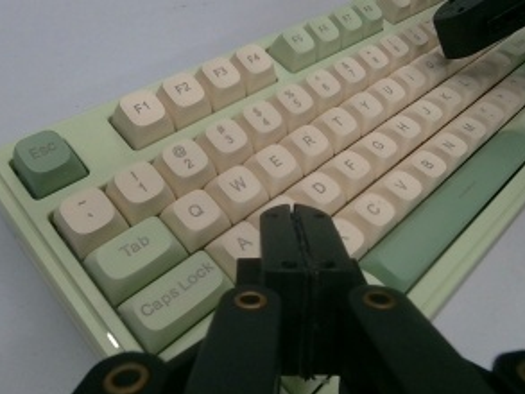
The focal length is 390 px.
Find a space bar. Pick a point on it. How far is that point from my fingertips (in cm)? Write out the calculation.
Where the fingertips would meet: at (284, 241), depth ≈ 11.4 cm
Space bar: at (400, 260), depth ≈ 13.4 cm
Ahead = object depth − fingertip depth = 13.4 − 11.4 = 2.0 cm
Right of the fingertips ≈ 4.2 cm
Down from the fingertips ≈ 0.8 cm
Total distance = √(ahead² + right² + down²) = √(2.0² + 4.2² + 0.8²) = 4.7 cm
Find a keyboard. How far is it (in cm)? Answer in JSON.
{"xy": [330, 119], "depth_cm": 16.5}
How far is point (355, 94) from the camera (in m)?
0.182
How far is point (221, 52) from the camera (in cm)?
23.4
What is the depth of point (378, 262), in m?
0.132
